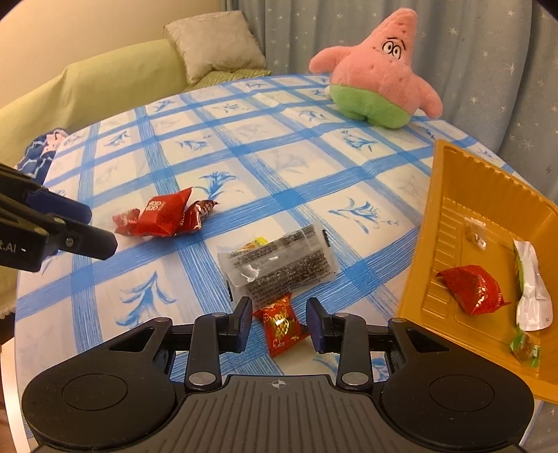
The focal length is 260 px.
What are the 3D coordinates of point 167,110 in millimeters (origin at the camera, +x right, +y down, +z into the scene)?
(-228, -269, 457)

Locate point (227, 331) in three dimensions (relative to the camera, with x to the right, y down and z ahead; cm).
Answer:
(-1.9, 3.3, 9.1)

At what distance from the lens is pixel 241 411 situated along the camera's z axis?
0.152ft

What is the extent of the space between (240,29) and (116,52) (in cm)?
65.9

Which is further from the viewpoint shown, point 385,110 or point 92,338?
point 385,110

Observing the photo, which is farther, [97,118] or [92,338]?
[97,118]

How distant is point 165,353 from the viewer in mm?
73

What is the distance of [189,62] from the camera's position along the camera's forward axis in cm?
97.2

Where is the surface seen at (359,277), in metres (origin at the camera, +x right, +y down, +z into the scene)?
(0.068, 0.030, 0.211)

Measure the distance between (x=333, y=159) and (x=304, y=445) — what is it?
1.103 feet

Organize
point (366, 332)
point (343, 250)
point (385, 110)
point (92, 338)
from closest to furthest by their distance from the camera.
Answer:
point (366, 332)
point (92, 338)
point (343, 250)
point (385, 110)

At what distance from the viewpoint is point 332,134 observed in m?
0.380

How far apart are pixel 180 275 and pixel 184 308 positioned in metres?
0.032

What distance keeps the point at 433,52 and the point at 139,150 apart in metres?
0.807

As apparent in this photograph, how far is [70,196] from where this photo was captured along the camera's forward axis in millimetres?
274

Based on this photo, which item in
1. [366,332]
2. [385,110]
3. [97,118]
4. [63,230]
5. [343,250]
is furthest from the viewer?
[97,118]

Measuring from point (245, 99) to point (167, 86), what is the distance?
89.8 cm

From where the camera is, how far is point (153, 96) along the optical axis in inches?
41.66

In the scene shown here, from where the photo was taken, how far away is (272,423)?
1.69 inches

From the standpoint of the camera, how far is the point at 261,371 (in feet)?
0.514

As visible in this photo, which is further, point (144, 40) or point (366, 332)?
point (144, 40)

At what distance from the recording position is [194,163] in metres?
0.318

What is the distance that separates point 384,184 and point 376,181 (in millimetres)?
11
